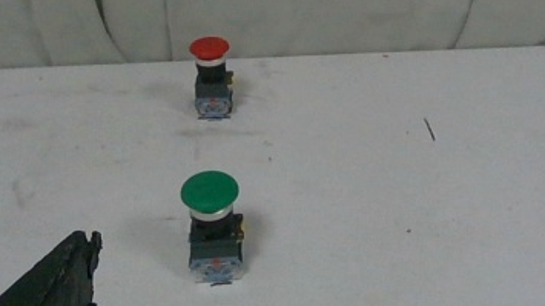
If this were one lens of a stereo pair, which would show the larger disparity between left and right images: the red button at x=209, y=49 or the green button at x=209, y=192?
the green button
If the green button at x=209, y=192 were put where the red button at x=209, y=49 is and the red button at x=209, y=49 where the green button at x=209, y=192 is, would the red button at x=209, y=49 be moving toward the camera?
yes
